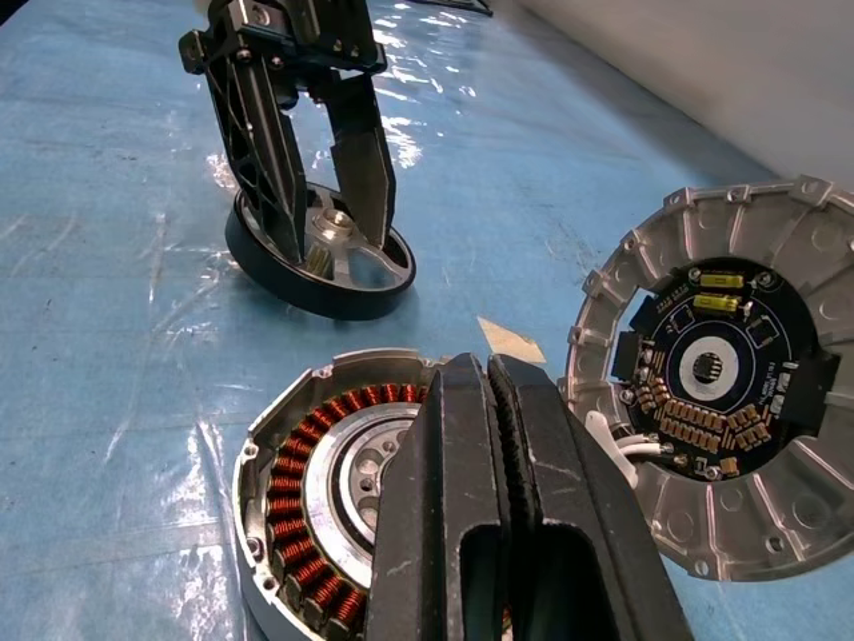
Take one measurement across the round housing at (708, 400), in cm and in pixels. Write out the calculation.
Real size: about 8.8 cm
Edges: (708, 190), (708, 577)
Size in pixels = 577 - 190 = 387 px
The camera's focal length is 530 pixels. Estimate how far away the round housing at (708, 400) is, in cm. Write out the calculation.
Distance from the camera = focal length * real size / size in pixels = 530 * 8.8 / 387 = 12.1 cm
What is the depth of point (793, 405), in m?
0.105
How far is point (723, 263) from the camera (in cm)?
12.7
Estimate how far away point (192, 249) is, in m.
0.243
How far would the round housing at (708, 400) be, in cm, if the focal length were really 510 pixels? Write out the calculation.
Distance from the camera = focal length * real size / size in pixels = 510 * 8.8 / 387 = 11.6 cm
